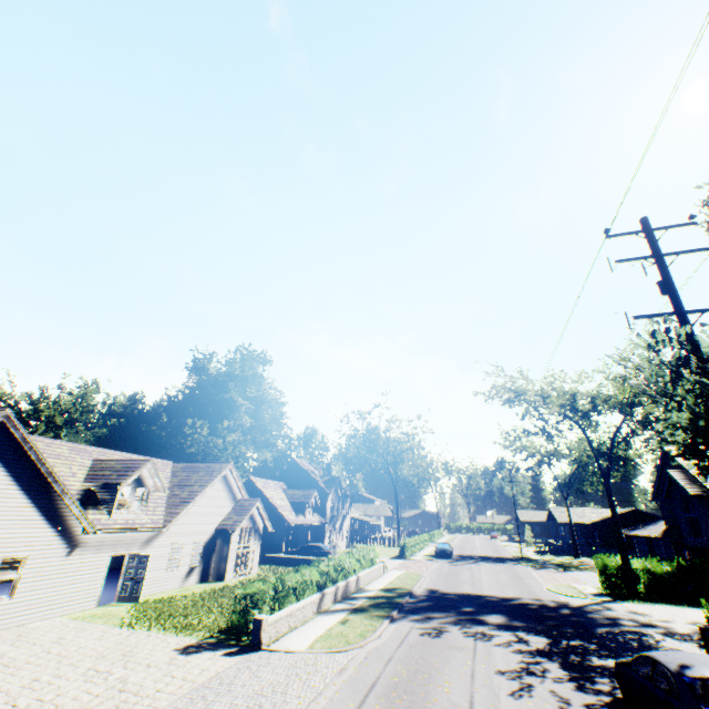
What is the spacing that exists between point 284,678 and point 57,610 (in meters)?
12.2

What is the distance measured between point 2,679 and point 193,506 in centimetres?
1378

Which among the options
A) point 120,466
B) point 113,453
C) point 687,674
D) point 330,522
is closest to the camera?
point 687,674

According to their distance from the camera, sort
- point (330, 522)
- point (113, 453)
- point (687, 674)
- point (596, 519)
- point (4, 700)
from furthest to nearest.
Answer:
point (596, 519)
point (330, 522)
point (113, 453)
point (4, 700)
point (687, 674)

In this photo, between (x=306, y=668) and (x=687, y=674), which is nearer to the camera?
(x=687, y=674)

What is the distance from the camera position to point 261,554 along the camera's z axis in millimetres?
33312

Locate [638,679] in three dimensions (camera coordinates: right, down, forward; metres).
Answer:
(7.12, 8.15, 8.88)

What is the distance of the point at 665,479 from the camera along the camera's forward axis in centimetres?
3111

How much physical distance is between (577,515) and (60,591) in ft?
214

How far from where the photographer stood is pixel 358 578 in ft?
76.8

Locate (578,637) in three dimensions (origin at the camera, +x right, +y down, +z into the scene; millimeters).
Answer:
(9532, 12026, 15062)

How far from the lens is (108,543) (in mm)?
17828

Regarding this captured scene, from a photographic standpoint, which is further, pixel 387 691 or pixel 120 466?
pixel 120 466

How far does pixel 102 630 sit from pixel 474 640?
1472cm

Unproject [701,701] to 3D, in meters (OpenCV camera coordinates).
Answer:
(7.00, 7.00, 7.14)

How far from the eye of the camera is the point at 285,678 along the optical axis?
10.3 metres

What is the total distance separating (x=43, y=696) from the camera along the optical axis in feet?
29.7

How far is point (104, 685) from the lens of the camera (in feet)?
31.8

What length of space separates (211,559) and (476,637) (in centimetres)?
1822

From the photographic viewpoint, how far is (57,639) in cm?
1282

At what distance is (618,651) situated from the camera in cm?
1354

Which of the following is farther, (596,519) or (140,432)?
(140,432)

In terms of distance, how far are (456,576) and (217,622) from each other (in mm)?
21357
